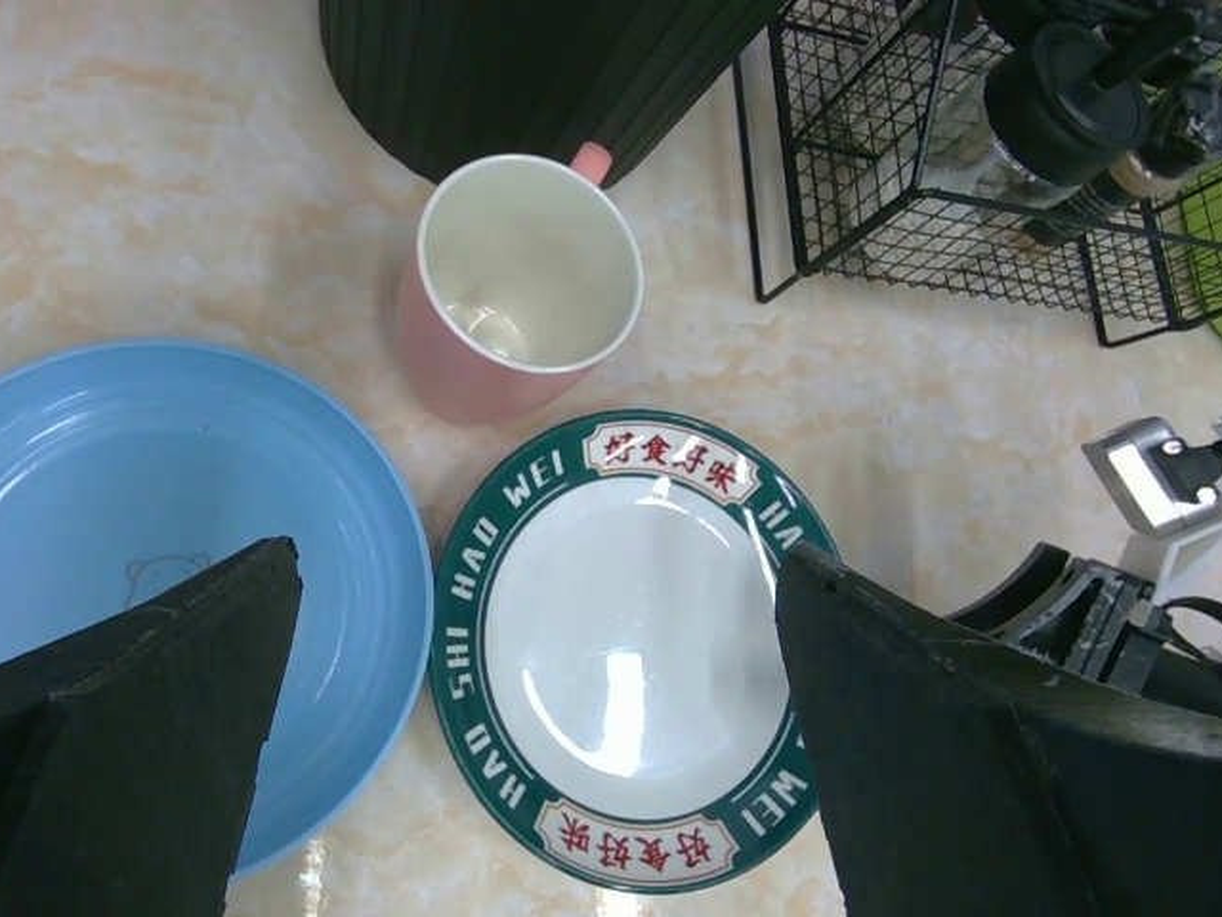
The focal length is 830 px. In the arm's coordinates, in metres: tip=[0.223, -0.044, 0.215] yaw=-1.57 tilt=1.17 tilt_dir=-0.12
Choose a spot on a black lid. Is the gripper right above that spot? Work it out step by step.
Black lid: at (1198, 113)
Where the gripper would land: (392, 638)
Error right in the picture ≈ 0.319 m
Error up in the picture ≈ 0.222 m
Picture right, in the arm's axes = (cos(yaw), sin(yaw)) = (cos(-1.57), sin(-1.57)) = (0.001, -1.000)
Picture up, in the arm's axes = (-sin(yaw), cos(yaw)) = (1.000, 0.001)
Move = error right × picture right + error up × picture up = 0.319 × (0.001, -1.000) + 0.222 × (1.000, 0.001) = (0.222, -0.319) m
New position = tip + move = (0.223, -0.044) + (0.222, -0.319) = (0.445, -0.363) m
Distance to move = √(0.222² + (-0.319)²) = 0.389 m
Lined up (within 0.02 m)? 0.389 ≥ 0.02, so no
